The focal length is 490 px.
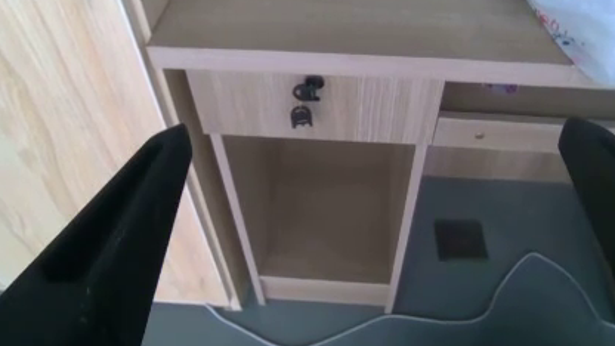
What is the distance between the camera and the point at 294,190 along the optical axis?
1054mm

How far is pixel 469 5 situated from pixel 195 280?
2.108ft

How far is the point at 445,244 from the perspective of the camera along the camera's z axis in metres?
1.090

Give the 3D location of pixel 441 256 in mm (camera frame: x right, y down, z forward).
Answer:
(300, 189, 1074)

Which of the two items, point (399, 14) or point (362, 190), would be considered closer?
point (399, 14)

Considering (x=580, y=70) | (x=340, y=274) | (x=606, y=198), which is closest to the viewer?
(x=606, y=198)

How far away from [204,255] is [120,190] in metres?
0.726

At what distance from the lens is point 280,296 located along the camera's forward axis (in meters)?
1.015

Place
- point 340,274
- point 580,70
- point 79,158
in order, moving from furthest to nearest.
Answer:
point 340,274 > point 79,158 > point 580,70

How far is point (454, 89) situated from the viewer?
56.5cm

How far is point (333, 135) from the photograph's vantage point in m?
0.586

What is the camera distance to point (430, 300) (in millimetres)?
1020

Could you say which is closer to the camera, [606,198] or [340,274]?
[606,198]

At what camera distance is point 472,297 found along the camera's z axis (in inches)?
40.16

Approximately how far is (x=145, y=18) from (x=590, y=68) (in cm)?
43.9

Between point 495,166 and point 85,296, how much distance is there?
118.4cm

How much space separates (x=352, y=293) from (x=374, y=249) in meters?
0.099

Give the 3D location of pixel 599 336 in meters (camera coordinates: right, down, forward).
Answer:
(0.597, 0.334, 0.966)

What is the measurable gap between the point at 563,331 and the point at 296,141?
69.8cm

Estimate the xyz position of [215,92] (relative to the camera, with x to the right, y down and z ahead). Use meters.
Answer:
(-0.103, -0.090, 0.545)

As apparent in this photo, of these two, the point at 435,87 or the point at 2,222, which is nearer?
the point at 435,87

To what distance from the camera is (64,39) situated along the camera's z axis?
48.5 cm

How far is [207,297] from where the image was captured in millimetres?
931
